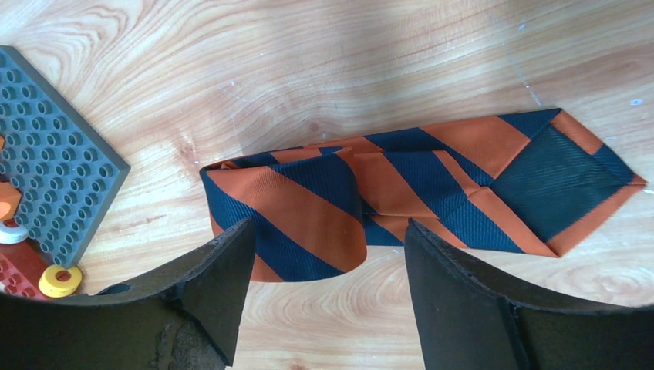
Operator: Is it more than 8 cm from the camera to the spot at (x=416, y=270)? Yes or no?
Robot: yes
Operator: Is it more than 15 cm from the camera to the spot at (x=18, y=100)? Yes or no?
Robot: yes
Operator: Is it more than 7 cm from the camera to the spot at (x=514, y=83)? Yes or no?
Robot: yes
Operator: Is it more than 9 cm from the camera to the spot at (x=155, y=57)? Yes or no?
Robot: yes
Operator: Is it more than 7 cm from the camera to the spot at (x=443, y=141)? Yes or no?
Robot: yes
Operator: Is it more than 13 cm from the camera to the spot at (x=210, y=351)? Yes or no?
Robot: no
